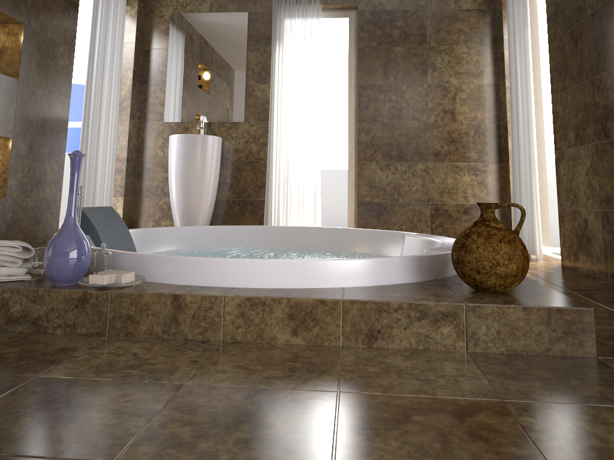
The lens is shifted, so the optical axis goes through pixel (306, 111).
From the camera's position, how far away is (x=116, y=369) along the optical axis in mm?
1202

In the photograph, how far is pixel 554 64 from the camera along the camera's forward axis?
3.38 m

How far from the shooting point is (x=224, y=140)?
4.81m

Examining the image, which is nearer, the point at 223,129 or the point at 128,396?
the point at 128,396

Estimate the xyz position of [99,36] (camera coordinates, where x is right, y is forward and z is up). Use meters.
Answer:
(-1.62, 4.06, 0.58)

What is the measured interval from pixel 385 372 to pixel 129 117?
3.98 metres

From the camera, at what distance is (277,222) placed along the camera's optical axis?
4.59 metres

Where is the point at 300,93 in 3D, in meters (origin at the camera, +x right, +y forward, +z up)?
(-0.06, 4.78, 0.16)

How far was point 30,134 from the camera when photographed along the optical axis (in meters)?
3.28

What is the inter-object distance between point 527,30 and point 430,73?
107 centimetres

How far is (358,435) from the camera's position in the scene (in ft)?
2.92

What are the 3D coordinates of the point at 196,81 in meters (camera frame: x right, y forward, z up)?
(-1.05, 4.92, 0.28)

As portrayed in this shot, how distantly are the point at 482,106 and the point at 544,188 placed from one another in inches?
34.3

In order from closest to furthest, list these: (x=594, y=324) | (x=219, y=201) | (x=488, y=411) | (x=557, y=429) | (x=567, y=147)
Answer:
1. (x=557, y=429)
2. (x=488, y=411)
3. (x=594, y=324)
4. (x=567, y=147)
5. (x=219, y=201)

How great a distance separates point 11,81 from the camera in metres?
3.09

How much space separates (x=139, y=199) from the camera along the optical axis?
4794mm

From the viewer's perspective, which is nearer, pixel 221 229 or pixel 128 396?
pixel 128 396

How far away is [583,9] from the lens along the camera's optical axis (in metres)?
2.97

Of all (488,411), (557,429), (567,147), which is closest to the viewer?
(557,429)

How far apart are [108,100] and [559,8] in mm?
3395

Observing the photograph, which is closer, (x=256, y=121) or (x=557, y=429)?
(x=557, y=429)

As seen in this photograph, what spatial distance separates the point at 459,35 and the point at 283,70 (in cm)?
166

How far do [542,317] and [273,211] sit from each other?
133 inches
